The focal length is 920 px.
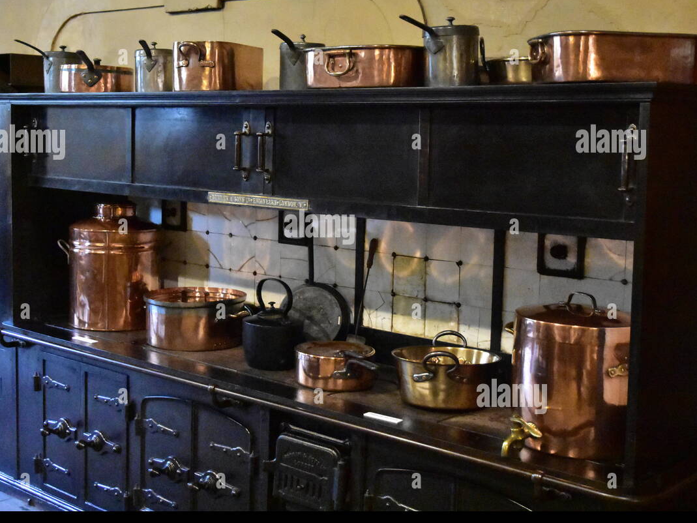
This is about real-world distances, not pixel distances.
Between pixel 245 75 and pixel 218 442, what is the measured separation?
1.53 meters

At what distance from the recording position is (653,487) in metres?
2.72

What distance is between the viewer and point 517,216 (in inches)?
113

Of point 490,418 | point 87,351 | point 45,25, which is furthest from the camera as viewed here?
point 45,25

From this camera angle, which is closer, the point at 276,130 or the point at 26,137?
the point at 276,130

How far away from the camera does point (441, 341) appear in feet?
12.3

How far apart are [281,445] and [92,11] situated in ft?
9.50

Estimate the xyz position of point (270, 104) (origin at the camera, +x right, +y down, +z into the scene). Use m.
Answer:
(-0.30, -0.59, 3.47)

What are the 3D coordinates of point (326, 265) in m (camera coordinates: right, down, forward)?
(-0.10, 0.02, 4.17)

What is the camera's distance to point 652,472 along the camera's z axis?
2.80 metres

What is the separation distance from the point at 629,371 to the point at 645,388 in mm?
70

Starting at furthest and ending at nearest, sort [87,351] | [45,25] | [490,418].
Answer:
[45,25] → [87,351] → [490,418]

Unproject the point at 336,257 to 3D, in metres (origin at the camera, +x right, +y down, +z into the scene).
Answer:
(-0.06, -0.02, 4.13)

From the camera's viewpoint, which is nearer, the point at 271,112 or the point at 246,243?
the point at 271,112

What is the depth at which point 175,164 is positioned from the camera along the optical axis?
3893 mm

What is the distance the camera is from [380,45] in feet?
10.2

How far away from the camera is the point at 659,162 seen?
8.70ft

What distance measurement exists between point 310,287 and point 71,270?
1.28 meters

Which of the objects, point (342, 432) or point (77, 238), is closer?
point (342, 432)

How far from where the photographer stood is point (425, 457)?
122 inches

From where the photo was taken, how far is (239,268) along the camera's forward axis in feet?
15.0

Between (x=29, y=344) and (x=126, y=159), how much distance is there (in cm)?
111

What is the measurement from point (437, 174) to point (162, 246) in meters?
2.21
